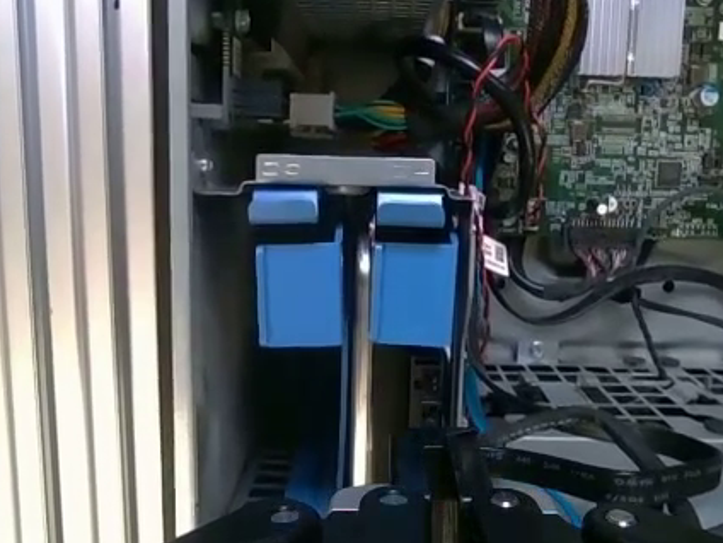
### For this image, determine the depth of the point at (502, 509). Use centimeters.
10.6

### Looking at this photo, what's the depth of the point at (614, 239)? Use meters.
0.304

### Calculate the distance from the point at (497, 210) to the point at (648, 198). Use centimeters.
8.7

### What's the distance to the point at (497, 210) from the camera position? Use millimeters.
264

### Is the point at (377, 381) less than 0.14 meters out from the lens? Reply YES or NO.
NO

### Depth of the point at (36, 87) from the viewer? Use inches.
12.5

